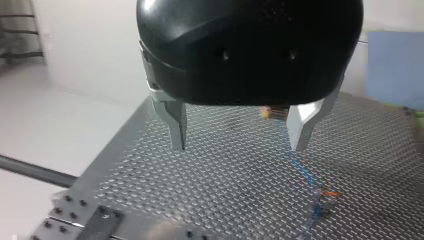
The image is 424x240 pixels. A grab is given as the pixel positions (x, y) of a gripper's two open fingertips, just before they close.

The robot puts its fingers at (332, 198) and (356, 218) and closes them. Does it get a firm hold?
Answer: No

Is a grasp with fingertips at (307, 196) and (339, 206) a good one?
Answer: Yes

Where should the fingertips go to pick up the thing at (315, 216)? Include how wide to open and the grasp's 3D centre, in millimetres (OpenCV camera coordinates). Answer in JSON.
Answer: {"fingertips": [[309, 211], [339, 201]], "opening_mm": 62, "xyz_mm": [175, 124, 488]}

